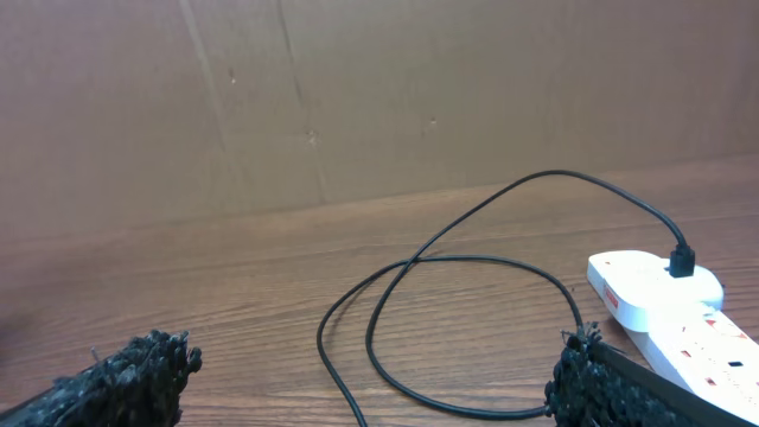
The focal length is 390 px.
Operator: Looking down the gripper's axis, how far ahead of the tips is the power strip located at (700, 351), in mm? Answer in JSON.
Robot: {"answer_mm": 124}
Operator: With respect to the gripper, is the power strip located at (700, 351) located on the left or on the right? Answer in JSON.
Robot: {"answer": "right"}
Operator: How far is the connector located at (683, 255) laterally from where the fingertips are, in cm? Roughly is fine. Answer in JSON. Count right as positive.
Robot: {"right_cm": 21}
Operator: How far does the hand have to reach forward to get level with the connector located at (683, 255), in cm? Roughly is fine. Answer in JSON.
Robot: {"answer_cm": 16}
